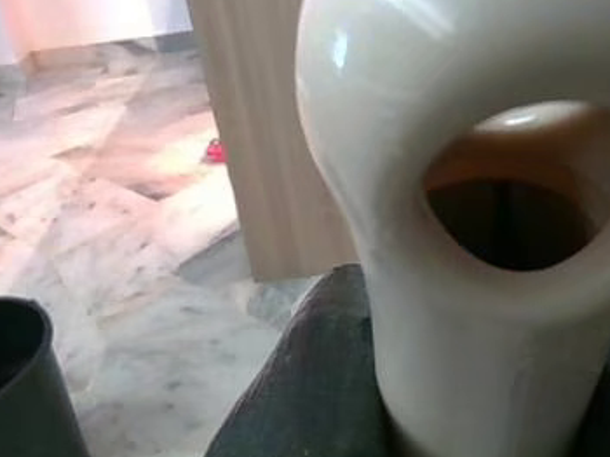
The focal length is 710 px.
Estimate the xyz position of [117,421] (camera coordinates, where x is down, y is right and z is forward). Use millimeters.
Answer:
(296, -282, 1133)

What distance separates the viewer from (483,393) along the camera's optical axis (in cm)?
5.9

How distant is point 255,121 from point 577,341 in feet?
3.952

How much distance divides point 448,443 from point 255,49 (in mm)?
1157

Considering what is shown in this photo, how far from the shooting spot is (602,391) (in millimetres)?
60

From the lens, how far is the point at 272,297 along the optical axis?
4.440 ft

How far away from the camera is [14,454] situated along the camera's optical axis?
0.911m

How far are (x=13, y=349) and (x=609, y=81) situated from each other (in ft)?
3.617

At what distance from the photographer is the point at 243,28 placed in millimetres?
1158

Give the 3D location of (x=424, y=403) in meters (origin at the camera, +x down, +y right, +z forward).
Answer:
(0.016, 0.011, 0.062)

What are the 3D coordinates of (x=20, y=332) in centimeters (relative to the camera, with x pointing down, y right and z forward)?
(14.4, -38.7, 104.2)

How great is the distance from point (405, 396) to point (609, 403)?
18 mm

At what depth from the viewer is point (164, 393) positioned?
1170 millimetres

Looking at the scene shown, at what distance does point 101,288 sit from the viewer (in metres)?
1.479

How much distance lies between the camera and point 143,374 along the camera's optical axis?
122.4 cm

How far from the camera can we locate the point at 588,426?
0.060 meters

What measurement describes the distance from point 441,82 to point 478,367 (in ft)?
0.078
